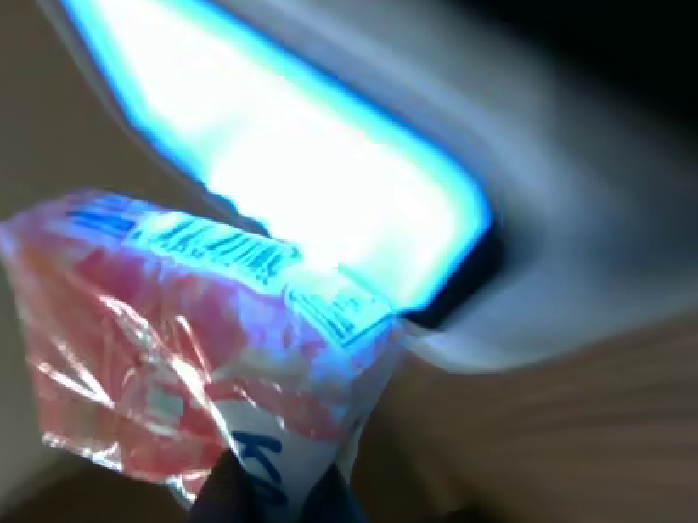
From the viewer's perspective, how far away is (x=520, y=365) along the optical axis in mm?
261

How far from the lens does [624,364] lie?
0.609ft

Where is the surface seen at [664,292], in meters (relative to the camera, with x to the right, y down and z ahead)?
(0.080, 0.008, 0.151)

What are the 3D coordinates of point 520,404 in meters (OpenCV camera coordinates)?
(0.085, 0.072, 0.288)

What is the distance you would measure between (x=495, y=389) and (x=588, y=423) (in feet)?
0.266

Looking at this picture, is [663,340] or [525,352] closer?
[663,340]

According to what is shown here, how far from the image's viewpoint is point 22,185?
27.5 cm

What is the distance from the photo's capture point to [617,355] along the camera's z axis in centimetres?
18.5

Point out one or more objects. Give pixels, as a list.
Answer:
- packet (192,350)

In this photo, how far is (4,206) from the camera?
0.277 meters

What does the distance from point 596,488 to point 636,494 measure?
1.24 inches

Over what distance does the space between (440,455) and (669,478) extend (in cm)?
38.4

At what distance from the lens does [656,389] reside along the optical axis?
0.178m

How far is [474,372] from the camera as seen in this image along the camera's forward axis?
326mm

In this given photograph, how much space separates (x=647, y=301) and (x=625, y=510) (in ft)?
0.446

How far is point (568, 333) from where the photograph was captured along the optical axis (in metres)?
0.205

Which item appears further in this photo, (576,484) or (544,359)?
(576,484)

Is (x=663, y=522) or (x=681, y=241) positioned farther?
(x=663, y=522)
